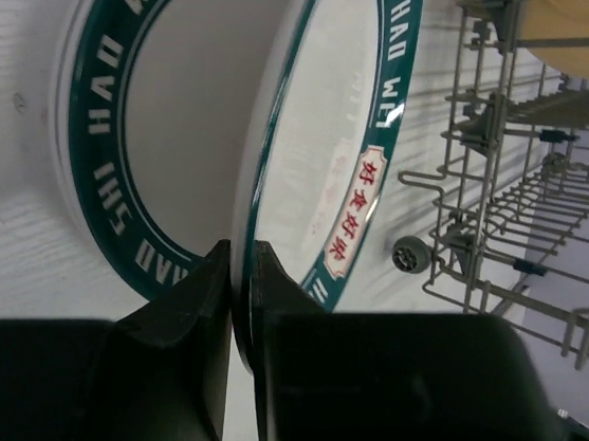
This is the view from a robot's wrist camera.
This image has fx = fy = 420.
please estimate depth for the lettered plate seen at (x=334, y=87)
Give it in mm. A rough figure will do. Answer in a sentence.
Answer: The distance from the camera to the lettered plate seen at (x=334, y=87) comes out to 219 millimetres.
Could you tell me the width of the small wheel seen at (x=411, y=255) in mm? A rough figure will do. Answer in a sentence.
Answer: The real width of the small wheel seen at (x=411, y=255) is roughly 33 millimetres.
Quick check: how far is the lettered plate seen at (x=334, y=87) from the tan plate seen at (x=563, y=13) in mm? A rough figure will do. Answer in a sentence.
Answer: Between the lettered plate seen at (x=334, y=87) and the tan plate seen at (x=563, y=13), the distance is 203 millimetres.
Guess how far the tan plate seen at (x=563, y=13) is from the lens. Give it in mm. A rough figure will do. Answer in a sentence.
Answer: The range from the camera to the tan plate seen at (x=563, y=13) is 290 millimetres.
